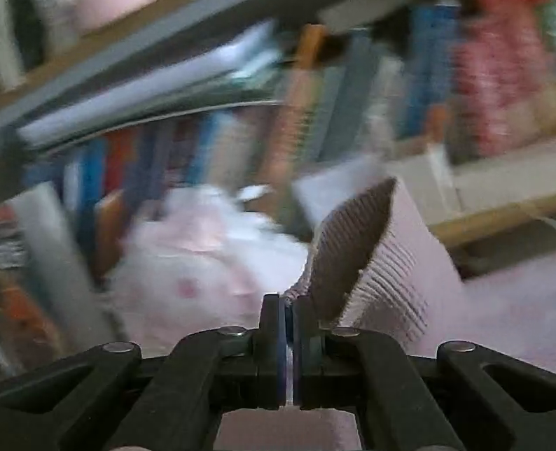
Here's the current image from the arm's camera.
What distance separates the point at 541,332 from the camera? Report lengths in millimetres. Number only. 342
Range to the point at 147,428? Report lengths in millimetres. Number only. 65
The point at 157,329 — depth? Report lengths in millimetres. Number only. 444
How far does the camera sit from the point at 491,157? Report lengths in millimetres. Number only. 448
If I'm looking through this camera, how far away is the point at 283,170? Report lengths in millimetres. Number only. 511
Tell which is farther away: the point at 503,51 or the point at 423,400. point at 503,51
